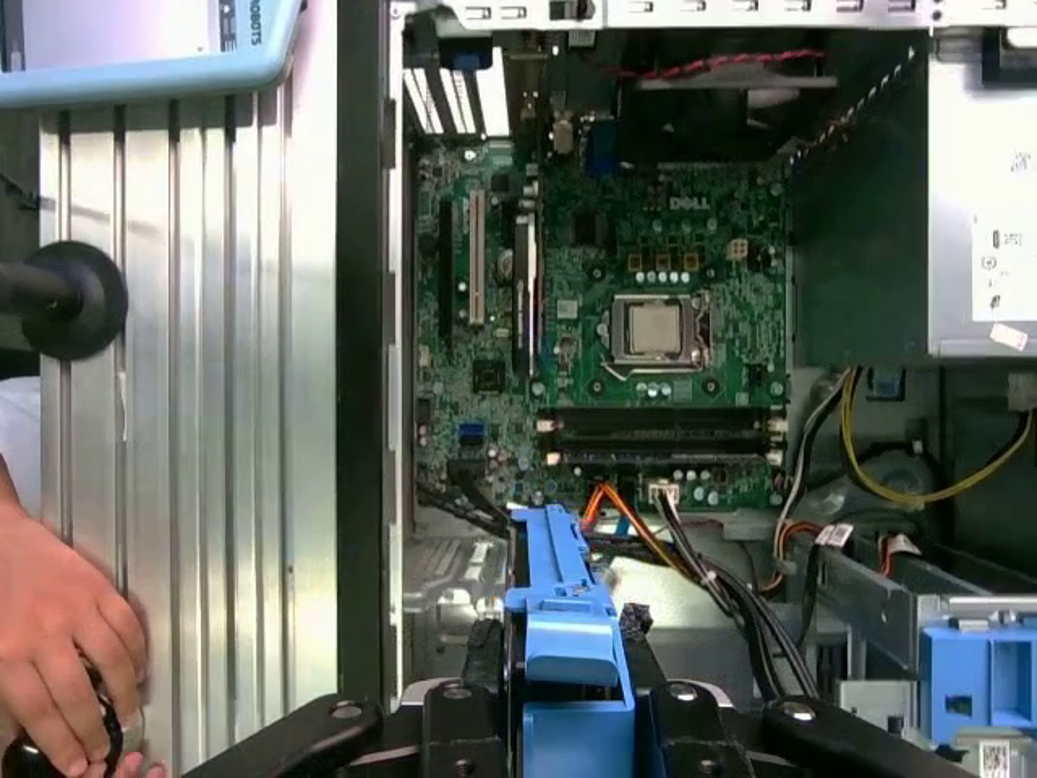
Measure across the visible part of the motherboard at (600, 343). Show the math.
Physical size ≈ 20.2 cm
Edge pixels: (600, 166), (600, 477)
Size in pixels = 477 - 166 = 311 px
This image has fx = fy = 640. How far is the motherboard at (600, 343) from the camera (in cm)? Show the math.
Depth = focal length * physical size / size in pixels = 640 * 20.2 / 311 = 41.6 cm
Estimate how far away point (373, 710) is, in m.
0.104
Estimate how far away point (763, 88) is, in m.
0.284
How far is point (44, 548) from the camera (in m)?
0.427
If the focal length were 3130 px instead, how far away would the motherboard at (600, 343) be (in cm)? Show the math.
Depth = focal length * physical size / size in pixels = 3130 * 20.2 / 311 = 203.3 cm
